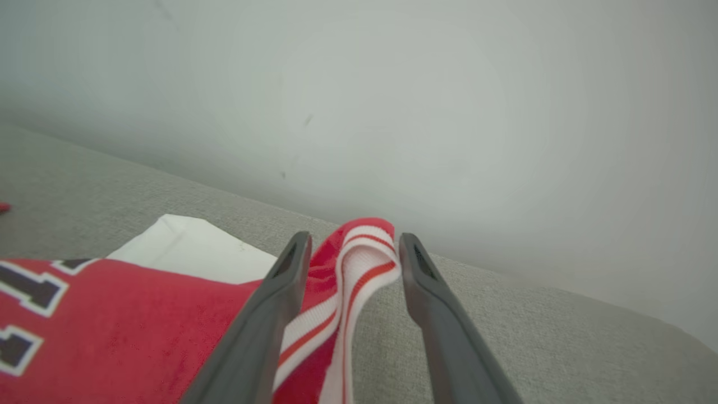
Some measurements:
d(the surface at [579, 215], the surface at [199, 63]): 16.7in
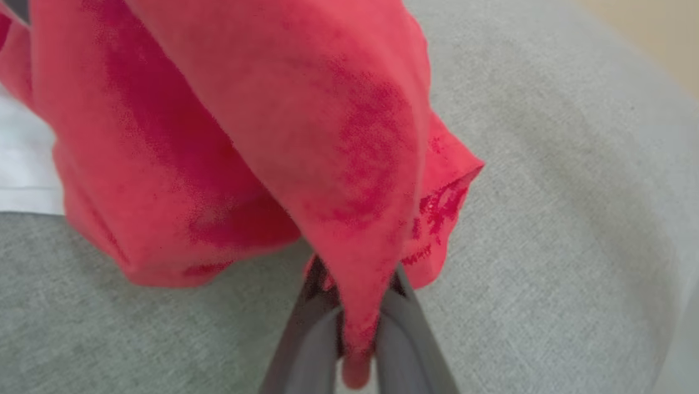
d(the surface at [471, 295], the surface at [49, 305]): 5.7in
